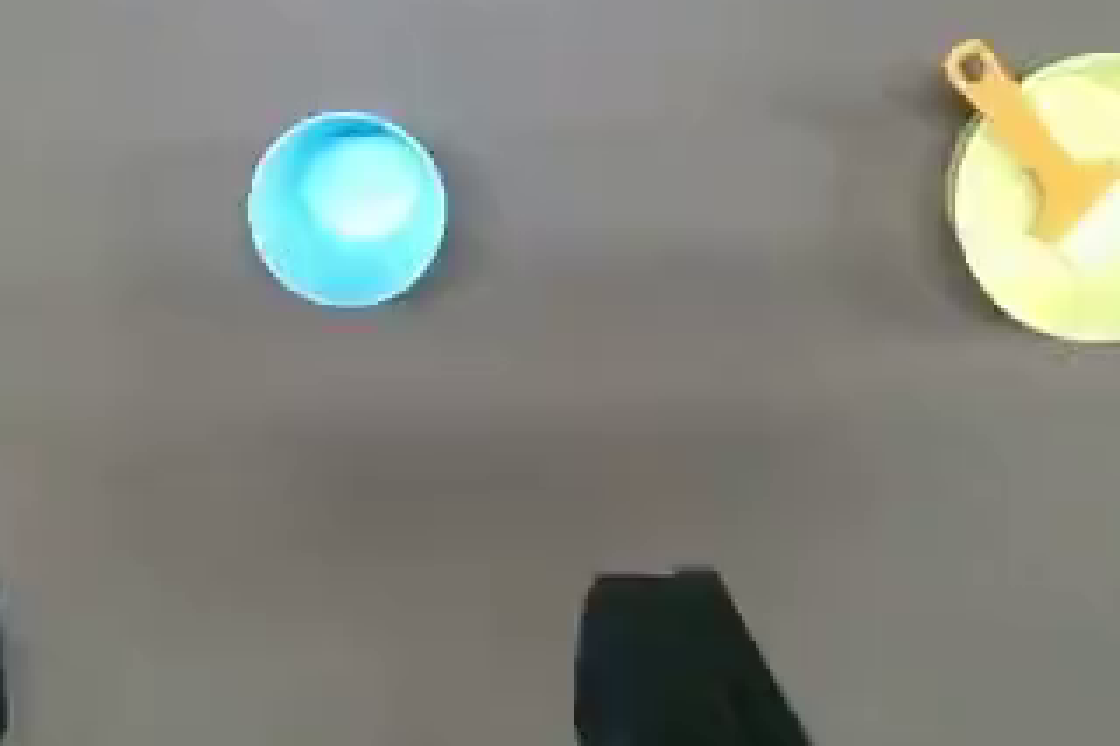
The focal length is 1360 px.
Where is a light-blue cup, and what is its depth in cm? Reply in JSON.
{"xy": [351, 197], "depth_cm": 60.0}
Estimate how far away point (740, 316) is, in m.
0.61
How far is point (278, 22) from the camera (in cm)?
60.1
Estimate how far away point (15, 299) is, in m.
0.62
